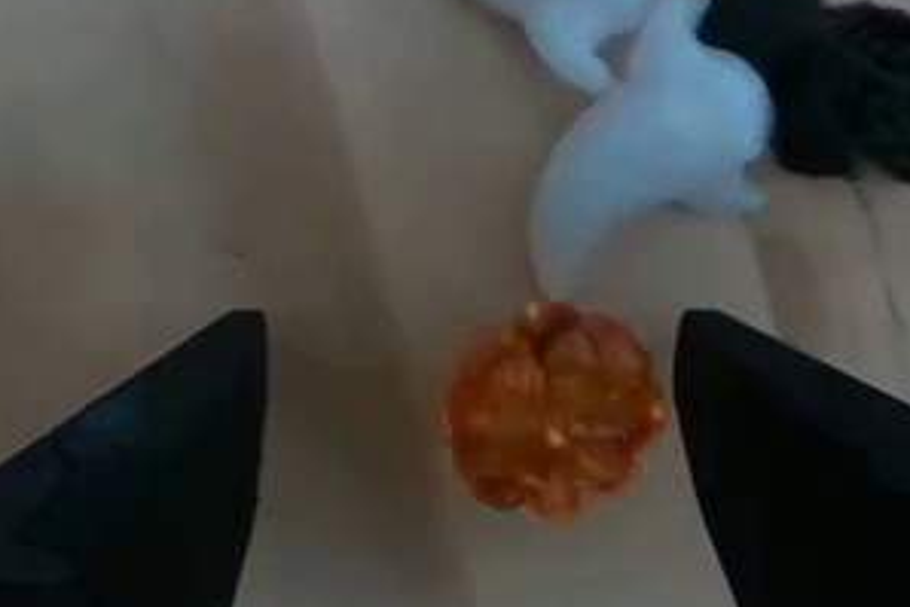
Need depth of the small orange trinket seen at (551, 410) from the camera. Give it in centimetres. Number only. 10.1
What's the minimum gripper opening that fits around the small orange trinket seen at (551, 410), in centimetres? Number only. 2.3
